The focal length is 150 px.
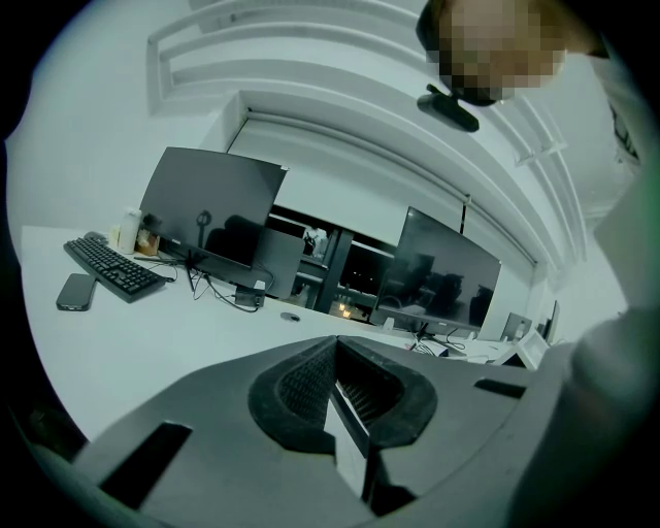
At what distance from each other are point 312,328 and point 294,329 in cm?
6.4

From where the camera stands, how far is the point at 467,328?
21.14 inches

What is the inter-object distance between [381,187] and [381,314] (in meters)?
0.733

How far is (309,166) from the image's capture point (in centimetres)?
82.1

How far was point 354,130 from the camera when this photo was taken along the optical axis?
775 mm

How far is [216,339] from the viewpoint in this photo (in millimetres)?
239

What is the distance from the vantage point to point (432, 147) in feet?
2.281

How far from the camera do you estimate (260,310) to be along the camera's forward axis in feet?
1.429

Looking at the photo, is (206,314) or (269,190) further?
(269,190)

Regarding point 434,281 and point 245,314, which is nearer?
point 245,314

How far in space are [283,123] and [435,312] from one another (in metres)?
1.325

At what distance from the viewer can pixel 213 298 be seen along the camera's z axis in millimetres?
387

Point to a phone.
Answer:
[75, 293]

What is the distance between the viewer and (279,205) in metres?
0.810

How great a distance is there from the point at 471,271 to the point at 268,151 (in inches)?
48.36

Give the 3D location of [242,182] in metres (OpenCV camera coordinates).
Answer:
(-0.292, -0.263, 0.432)

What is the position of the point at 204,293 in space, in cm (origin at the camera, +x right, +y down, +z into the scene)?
(-38.8, 9.4, 38.9)

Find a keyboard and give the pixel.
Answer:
(111, 268)

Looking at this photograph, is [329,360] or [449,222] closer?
[329,360]
